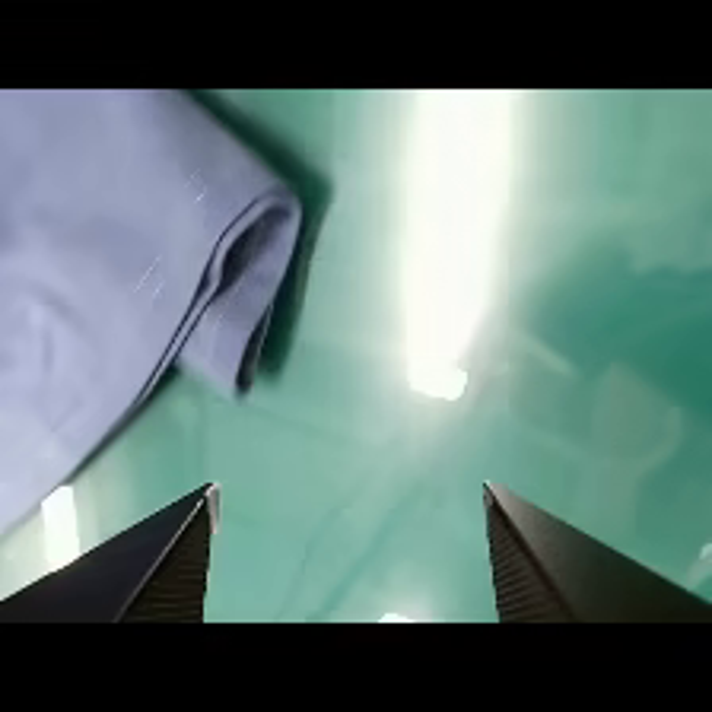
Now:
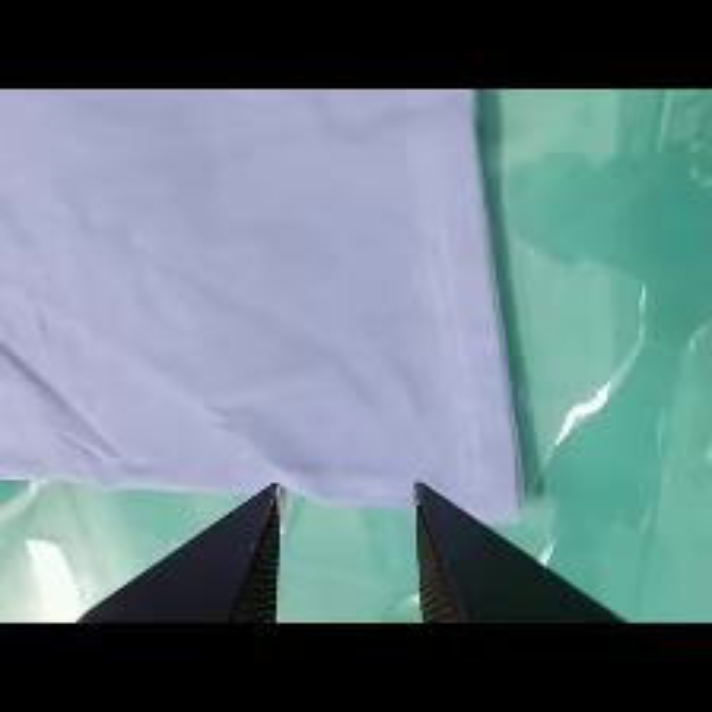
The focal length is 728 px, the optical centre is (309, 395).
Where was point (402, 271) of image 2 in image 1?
out of view
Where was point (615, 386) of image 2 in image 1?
out of view
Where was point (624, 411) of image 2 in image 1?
out of view
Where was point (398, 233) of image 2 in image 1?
out of view
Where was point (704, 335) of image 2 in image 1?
out of view
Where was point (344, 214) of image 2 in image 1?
out of view
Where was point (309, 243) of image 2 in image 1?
out of view
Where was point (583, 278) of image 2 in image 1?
out of view
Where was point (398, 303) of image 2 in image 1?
out of view
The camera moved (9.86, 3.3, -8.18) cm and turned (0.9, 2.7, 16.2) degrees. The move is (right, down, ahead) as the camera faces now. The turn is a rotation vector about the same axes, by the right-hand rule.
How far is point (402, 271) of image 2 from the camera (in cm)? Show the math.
Same point in image 1: out of view, so can't triangulate
Depth by eye ≈ 27.2 cm
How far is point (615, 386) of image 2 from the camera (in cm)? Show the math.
Same point in image 1: out of view, so can't triangulate
Depth by eye ≈ 26.1 cm
